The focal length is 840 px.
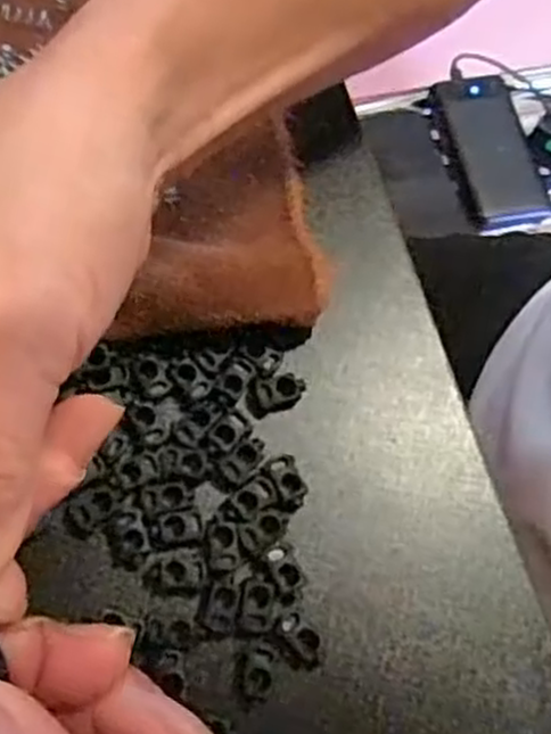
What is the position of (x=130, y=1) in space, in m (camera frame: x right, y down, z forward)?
(-0.033, -0.084, 0.182)

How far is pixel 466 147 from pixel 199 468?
2.134ft

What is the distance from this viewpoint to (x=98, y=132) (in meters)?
0.164

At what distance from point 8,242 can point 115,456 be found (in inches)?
4.56

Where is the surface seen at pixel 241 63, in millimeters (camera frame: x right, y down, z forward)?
(-9, -76, 205)

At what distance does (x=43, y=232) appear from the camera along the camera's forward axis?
147mm

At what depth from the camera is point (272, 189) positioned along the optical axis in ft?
0.951

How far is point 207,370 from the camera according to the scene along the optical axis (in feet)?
0.862

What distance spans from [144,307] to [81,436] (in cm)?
8.0

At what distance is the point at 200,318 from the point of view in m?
0.253

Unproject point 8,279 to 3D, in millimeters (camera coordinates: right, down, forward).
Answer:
(-47, -16, 142)

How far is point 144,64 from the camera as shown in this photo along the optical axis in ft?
0.579

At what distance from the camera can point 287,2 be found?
21.0 cm

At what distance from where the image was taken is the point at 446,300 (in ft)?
1.861

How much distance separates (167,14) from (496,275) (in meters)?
0.408

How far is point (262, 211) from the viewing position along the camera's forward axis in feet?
0.941
